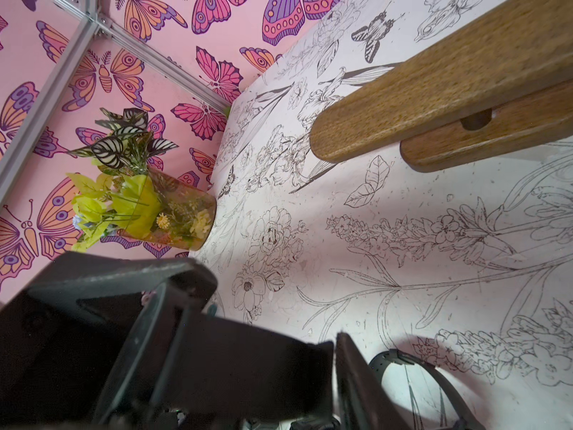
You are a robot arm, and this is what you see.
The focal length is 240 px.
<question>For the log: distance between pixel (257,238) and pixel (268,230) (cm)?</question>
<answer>~2.9 cm</answer>
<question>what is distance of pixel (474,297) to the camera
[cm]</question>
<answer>~17.4 cm</answer>
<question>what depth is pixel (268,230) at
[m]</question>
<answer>~0.406 m</answer>
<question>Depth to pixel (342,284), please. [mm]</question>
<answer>~263 mm</answer>
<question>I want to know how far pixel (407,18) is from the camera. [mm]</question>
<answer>~311 mm</answer>
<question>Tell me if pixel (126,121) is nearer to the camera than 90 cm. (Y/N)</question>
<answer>Y</answer>
